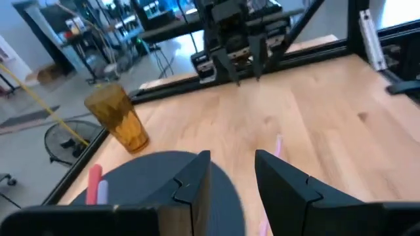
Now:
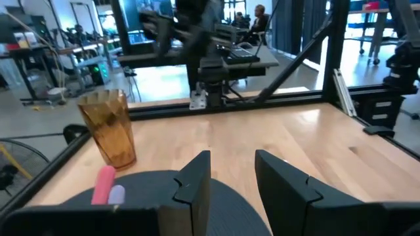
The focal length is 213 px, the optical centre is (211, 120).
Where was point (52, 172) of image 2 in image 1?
[87, 157]
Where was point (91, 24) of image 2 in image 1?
out of view
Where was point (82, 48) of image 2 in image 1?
[122, 23]
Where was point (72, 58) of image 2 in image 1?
[116, 34]
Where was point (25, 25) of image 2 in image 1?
[72, 11]
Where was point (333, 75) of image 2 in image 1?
[359, 19]
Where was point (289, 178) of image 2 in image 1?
on the gripper
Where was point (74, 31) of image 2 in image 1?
[113, 6]
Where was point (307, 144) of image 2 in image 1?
[311, 113]
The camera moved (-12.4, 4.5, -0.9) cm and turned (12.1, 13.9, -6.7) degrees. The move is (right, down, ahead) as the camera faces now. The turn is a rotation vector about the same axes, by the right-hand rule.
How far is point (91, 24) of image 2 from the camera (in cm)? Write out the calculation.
In image 1: out of view, so can't triangulate
Estimated depth ≈ 455.9 cm
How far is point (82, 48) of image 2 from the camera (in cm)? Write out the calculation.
In image 1: (122, 23)
Lens distortion: small
Corrected for the turn = (122, 23) rotated by (-12.1, -13.9, 6.7) degrees = (74, 51)
Parallax in x = 74 - 82 = -8 px, too small to triangulate
Estimated depth ≈ 415.6 cm
